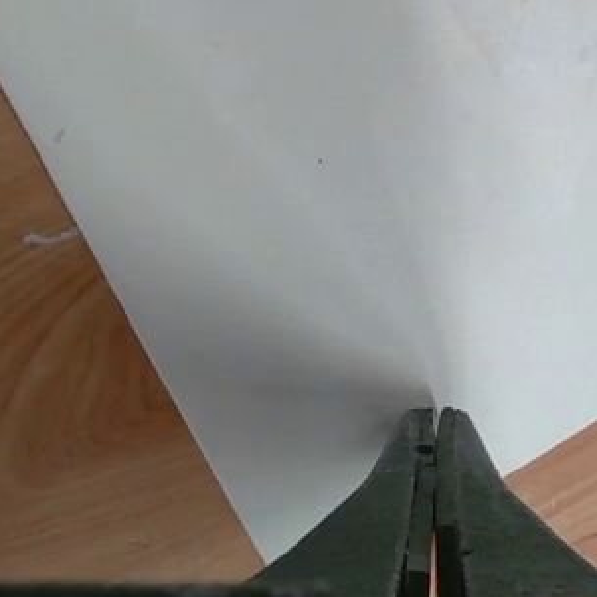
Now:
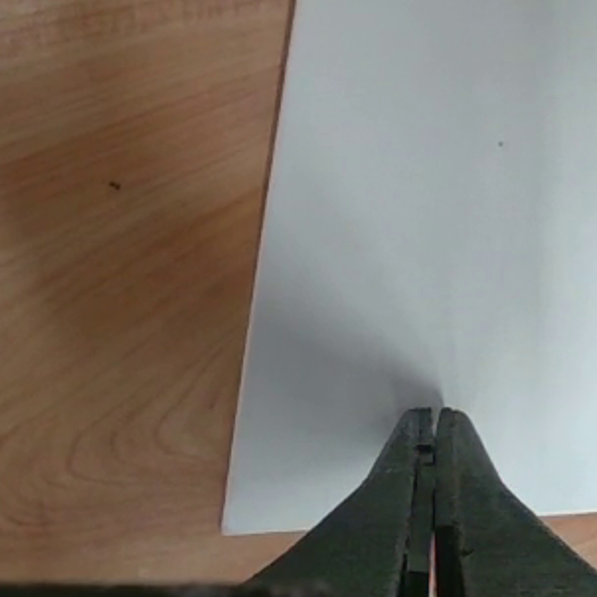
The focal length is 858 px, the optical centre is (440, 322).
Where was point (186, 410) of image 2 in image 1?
out of view
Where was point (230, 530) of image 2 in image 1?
out of view
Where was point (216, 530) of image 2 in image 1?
out of view
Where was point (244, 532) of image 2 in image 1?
out of view
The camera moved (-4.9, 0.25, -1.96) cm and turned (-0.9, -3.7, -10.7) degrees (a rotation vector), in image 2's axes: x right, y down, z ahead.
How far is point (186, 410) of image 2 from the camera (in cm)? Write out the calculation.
Same point in image 1: out of view, so can't triangulate
Depth by eye: about 13.6 cm
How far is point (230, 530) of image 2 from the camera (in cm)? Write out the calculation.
Same point in image 1: out of view, so can't triangulate
Depth by eye: about 15.0 cm
